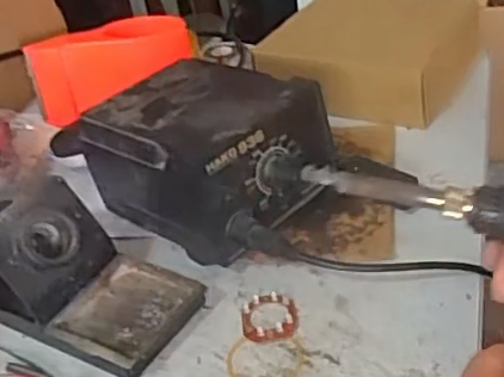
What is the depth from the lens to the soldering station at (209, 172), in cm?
49.7
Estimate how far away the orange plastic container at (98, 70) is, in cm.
64.8
